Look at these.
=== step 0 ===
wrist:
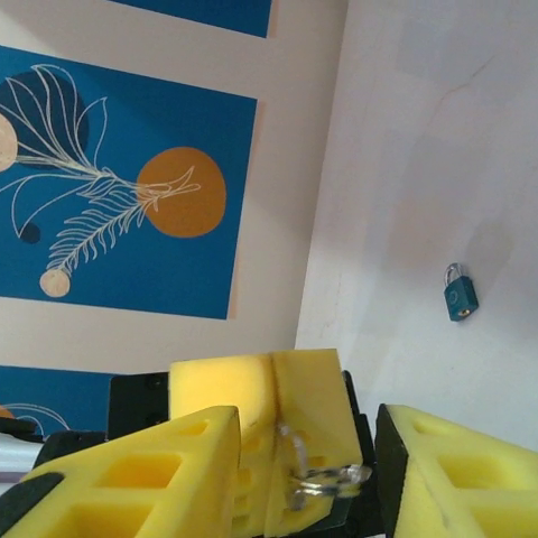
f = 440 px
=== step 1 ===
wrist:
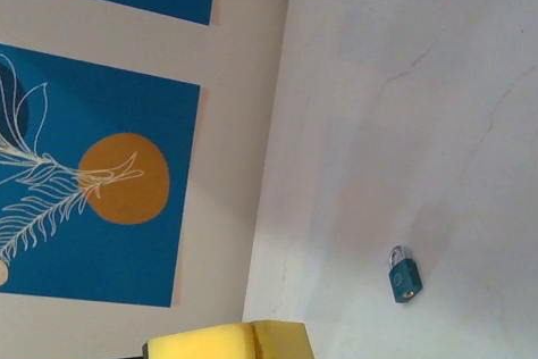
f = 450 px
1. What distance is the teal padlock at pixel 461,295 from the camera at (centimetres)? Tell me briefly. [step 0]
I'd estimate 31.1cm.
